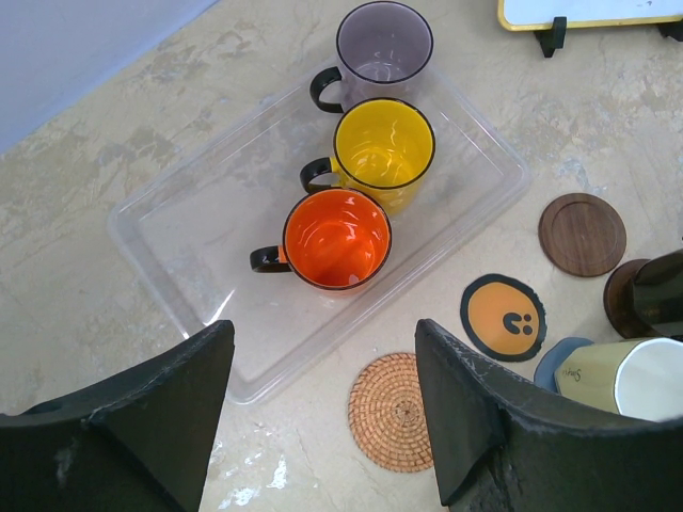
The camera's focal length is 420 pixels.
Question: how far is the red-orange mug @ x=335, y=245 in front of gripper along the direction its pointing
Answer: 209 mm.

Question: Given the gripper's current pointing direction, how far ahead of the fingertips is the mauve-grey mug @ x=385, y=40?
Answer: 370 mm.

Question: How far should the end effector advance along its axis to be level with the yellow mug @ x=385, y=143?
Answer: 290 mm.

Question: Lateral offset, tool tip to the yellow mug @ x=385, y=143?
Answer: 50 mm right.

